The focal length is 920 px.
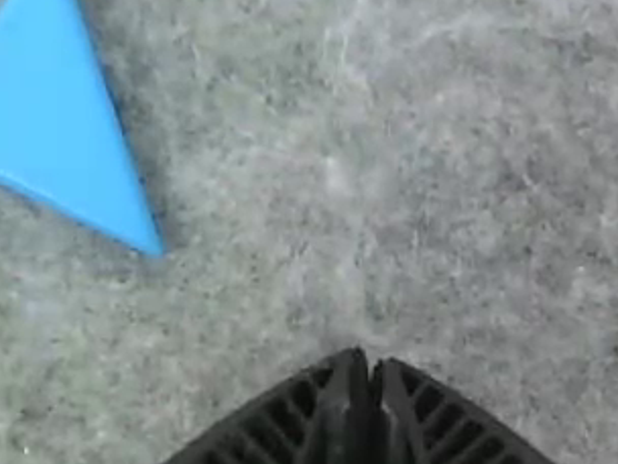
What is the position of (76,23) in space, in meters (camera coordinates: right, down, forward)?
(-0.033, -0.030, 0.137)

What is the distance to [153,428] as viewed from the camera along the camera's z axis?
0.14 metres

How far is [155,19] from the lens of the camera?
0.15m

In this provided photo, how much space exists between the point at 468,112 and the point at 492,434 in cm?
6.8

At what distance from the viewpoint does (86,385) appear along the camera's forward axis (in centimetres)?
14.1

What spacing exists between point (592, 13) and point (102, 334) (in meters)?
0.10

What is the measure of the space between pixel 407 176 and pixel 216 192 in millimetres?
33

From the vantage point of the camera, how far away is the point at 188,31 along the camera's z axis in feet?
0.49

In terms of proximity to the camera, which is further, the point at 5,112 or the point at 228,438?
the point at 5,112

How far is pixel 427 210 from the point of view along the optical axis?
15.7cm

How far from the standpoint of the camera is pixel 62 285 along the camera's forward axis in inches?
5.57

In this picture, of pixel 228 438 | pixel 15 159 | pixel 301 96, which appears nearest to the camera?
pixel 228 438

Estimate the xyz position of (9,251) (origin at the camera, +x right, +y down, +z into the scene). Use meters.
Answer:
(-0.043, 0.003, 0.140)

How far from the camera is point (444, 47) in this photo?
161 mm

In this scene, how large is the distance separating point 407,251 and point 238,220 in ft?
0.10

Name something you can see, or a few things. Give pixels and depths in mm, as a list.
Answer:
- light blue triangle [45,114]: 135 mm

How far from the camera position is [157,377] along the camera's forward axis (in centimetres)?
14.3
